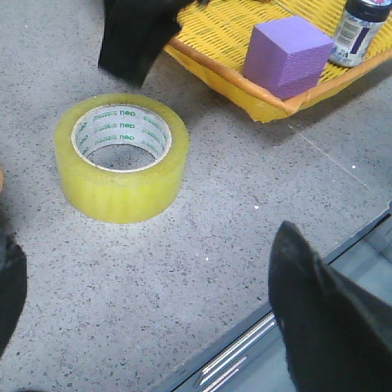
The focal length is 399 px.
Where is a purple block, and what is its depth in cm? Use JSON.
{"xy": [287, 53], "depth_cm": 38.5}
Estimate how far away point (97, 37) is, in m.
0.510
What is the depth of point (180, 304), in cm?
28.8
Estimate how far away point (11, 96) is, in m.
0.423
